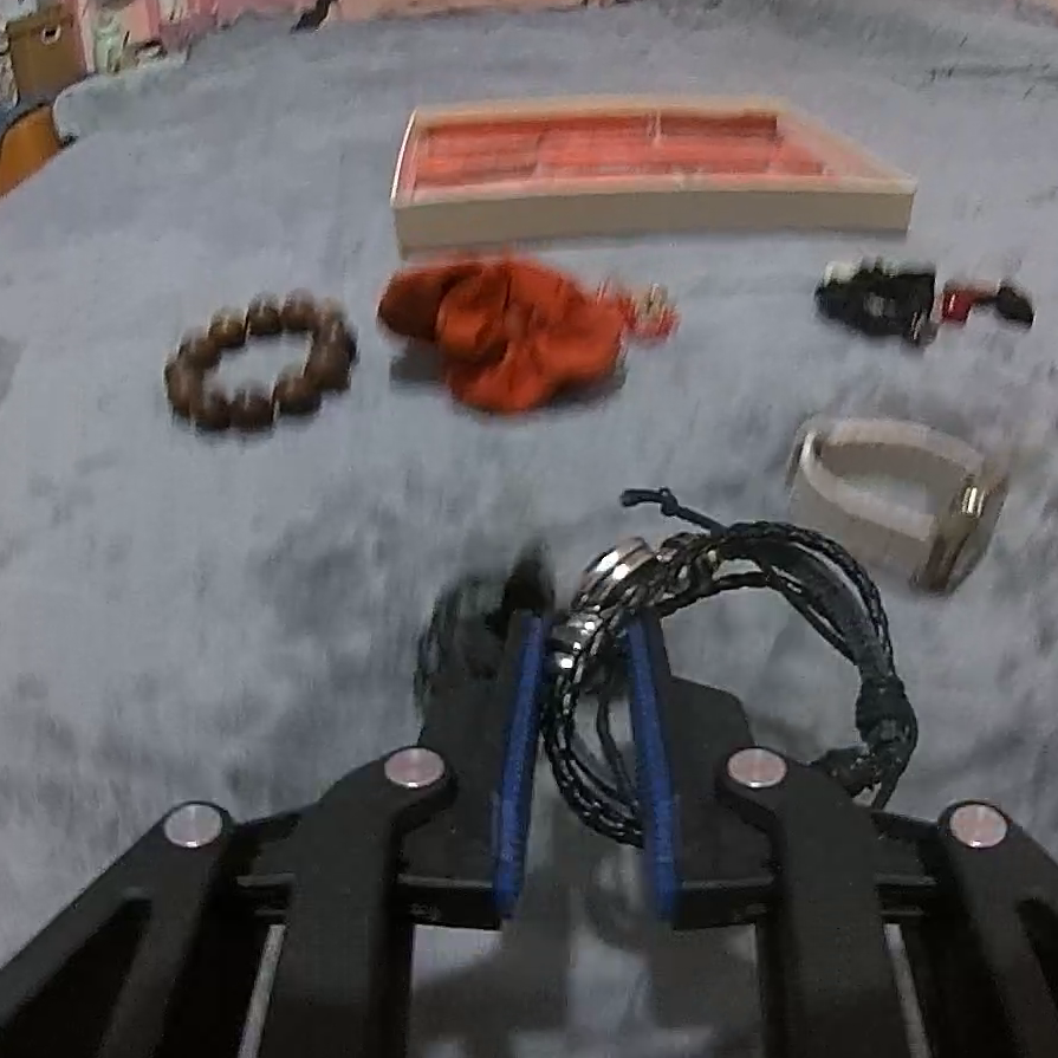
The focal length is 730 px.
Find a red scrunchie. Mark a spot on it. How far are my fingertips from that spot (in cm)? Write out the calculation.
Where the fingertips would meet: pixel (579, 628), depth ~ 13.1 cm
Red scrunchie: pixel (521, 332), depth ~ 28.8 cm
Forward = object depth - fingertip depth = 28.8 - 13.1 = 15.7 cm
Right of the fingertips ~ -2.3 cm
Down from the fingertips ~ -7.7 cm
Total distance = sqrt(forward**2 + right**2 + down**2) = sqrt(15.7**2 + (-2.3)**2 + (-7.7)**2) = 17.6 cm
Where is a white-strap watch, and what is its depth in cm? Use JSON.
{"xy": [844, 460], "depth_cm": 25.3}
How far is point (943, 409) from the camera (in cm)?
28.8
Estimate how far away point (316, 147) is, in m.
0.595
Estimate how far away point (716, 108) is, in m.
0.602
